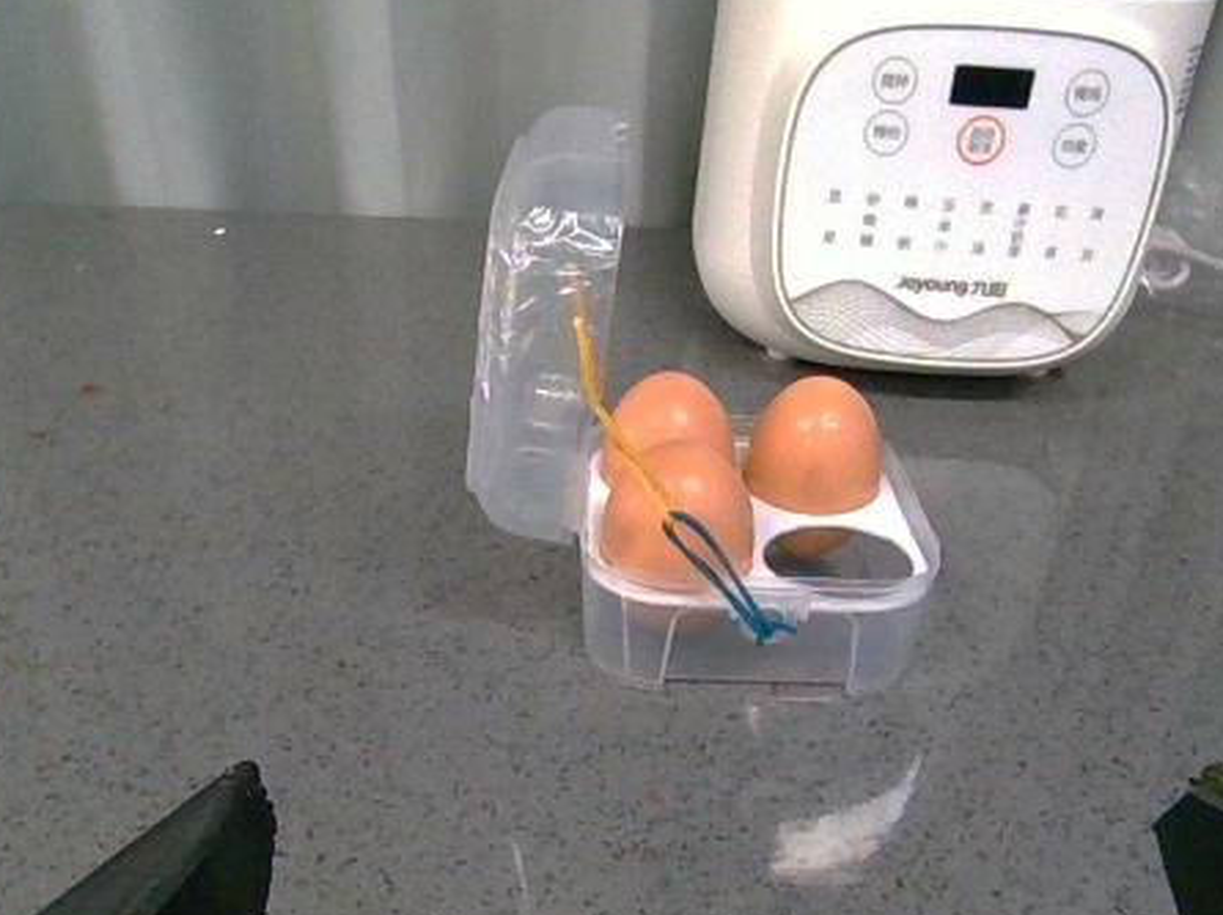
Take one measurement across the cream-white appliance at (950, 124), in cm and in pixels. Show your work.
Physical size ≈ 18.8 cm
Endpoints: (708, 106), (1171, 142)
Size in the image = √((1171 − 708)² + (142 − 106)²) = 464 px
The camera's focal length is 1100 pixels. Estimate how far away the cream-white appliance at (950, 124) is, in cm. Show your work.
Depth = focal length × physical size / size in the image = 1100 × 18.8 / 464 = 44.6 cm
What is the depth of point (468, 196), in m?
0.72
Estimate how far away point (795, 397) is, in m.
0.34
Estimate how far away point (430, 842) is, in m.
0.26
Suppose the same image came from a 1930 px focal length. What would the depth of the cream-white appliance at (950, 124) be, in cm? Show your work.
Depth = focal length × physical size / size in the image = 1930 × 18.8 / 464 = 78.2 cm
